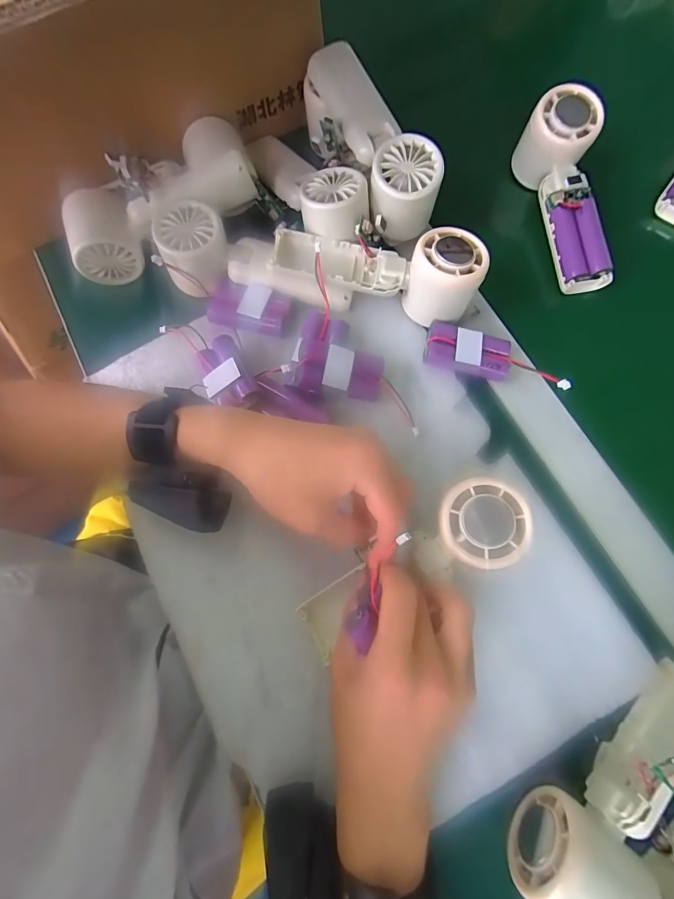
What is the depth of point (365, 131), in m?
0.300
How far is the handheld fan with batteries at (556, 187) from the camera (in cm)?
34.3
